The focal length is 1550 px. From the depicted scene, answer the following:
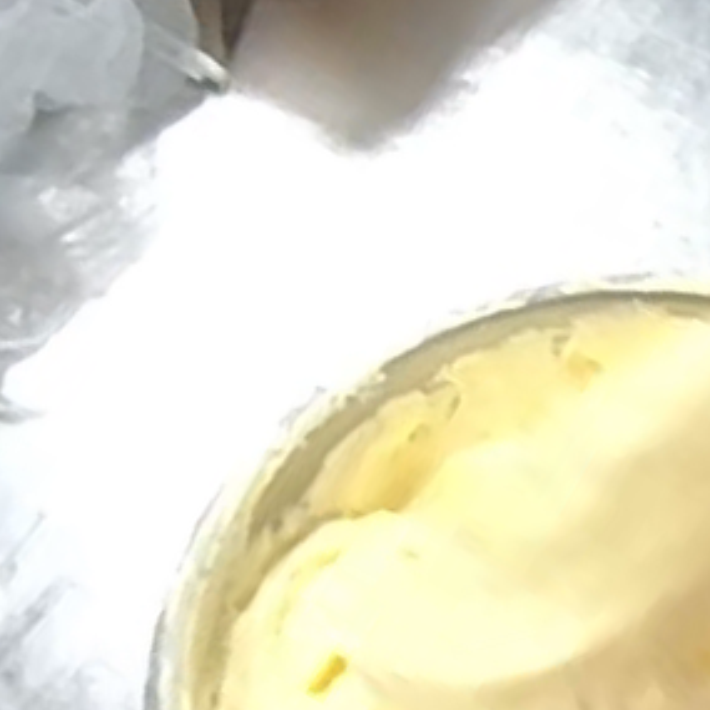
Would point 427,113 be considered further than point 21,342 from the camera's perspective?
Yes

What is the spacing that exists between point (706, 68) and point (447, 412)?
0.889ft

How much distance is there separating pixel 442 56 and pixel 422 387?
272mm

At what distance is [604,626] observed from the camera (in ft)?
1.122

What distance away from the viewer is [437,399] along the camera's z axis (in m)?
0.499

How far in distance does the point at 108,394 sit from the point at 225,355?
0.158 feet

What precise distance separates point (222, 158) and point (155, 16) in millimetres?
73

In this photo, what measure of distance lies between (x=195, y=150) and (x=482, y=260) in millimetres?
144

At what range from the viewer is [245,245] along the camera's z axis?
2.167 feet

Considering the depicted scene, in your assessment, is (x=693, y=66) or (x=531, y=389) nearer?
(x=531, y=389)

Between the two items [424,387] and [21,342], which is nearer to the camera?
[424,387]

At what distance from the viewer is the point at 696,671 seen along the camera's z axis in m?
0.358

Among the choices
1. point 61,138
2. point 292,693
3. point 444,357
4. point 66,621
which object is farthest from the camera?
point 61,138

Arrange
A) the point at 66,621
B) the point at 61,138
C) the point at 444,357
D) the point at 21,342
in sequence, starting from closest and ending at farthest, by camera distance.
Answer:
the point at 444,357 < the point at 66,621 < the point at 21,342 < the point at 61,138

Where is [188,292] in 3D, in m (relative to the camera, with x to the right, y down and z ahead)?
(-0.068, -0.025, 0.646)

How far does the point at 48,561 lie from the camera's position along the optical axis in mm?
576

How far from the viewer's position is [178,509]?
0.583m

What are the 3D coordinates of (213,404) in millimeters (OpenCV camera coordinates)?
(-55, 19, 607)

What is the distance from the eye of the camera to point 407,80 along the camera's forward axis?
2.343 ft

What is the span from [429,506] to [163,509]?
0.135 m

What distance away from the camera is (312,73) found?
723mm

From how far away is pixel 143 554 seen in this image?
573mm

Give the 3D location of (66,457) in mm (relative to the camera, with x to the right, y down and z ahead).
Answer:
(-110, 39, 601)
